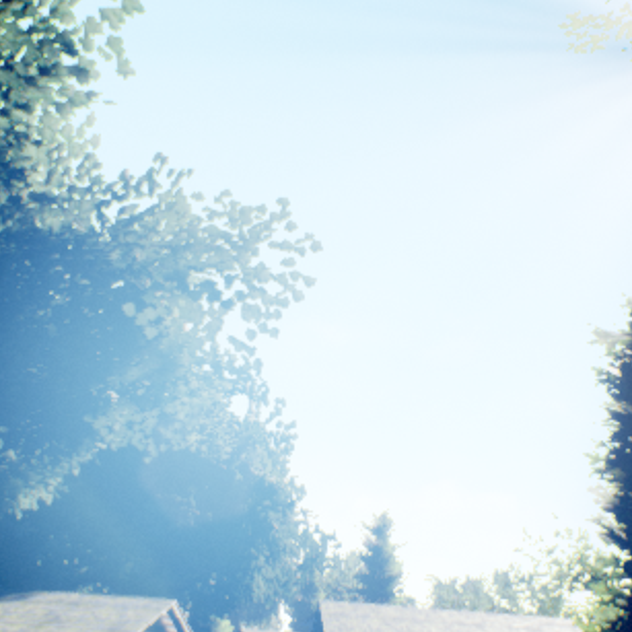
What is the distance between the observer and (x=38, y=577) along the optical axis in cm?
3952

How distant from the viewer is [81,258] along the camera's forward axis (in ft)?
54.7

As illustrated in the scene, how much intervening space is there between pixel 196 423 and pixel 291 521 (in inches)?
899

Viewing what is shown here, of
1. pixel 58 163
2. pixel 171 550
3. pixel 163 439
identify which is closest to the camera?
pixel 58 163

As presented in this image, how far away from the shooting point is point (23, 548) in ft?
132

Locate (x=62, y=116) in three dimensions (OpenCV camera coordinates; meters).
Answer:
(-7.16, -5.51, 19.14)

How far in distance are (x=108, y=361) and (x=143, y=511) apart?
17575mm

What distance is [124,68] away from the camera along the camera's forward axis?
20.6 metres

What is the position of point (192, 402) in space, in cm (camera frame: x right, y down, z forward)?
(-350, 253, 1841)

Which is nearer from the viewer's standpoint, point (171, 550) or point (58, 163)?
point (58, 163)

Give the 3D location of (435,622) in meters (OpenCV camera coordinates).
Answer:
(5.41, 14.04, 28.79)

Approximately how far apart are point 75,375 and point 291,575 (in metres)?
32.9

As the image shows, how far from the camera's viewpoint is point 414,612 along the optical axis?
30152 mm

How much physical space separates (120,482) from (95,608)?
41.1 feet

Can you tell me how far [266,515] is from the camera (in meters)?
40.3

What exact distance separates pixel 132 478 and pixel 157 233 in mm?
21106

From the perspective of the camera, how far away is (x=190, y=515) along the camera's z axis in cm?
4656

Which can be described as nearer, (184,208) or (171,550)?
(184,208)

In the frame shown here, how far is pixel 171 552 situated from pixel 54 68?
33548mm

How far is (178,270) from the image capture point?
675 inches

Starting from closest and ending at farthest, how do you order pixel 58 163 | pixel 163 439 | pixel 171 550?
pixel 58 163 → pixel 163 439 → pixel 171 550

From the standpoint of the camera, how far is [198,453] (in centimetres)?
3943
